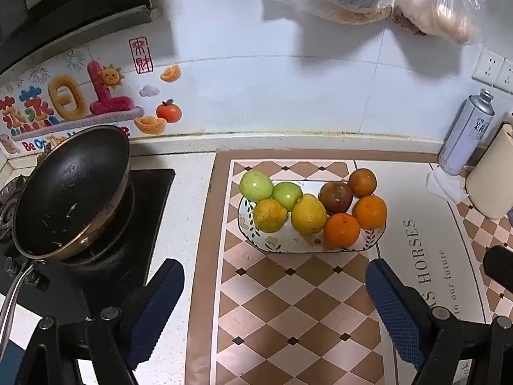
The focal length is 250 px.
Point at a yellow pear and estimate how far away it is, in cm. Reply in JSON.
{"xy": [309, 214], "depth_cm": 41.1}
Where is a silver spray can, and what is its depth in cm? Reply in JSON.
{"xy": [467, 135], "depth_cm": 46.2}
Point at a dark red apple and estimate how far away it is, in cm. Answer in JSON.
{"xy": [336, 197], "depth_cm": 43.9}
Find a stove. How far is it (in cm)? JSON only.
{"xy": [140, 224], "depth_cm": 46.2}
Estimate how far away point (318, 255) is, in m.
0.432
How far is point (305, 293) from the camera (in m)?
0.388
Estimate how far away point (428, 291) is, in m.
0.375
